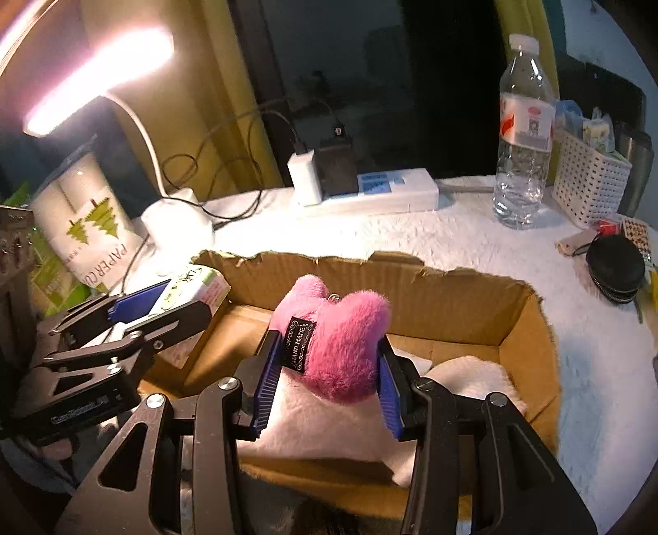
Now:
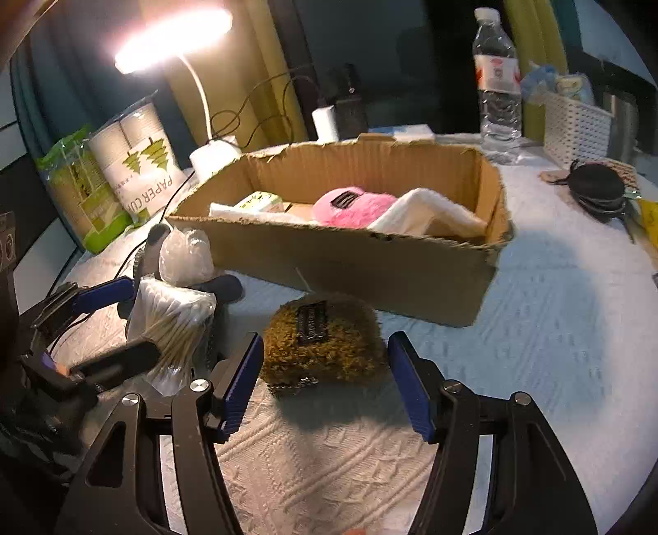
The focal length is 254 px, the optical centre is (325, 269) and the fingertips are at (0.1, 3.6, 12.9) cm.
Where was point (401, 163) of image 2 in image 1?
[427, 293]
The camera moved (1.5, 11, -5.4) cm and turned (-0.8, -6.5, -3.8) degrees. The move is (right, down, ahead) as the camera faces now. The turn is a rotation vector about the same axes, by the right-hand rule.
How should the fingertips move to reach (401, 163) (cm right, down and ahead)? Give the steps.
In image 1: (427, 293)
Lens distortion: too large to triangulate
Depth by eye ≈ 19.8 cm
Right of the camera ≈ 6.6 cm
Down from the camera ≈ -9.1 cm
Offset = (right, down, depth) - fingertips = (6.6, -9.1, 19.8) - (0.1, 3.6, 12.9) = (6.5, -12.7, 6.9) cm
If I closed now, would that point be between the fingertips? no
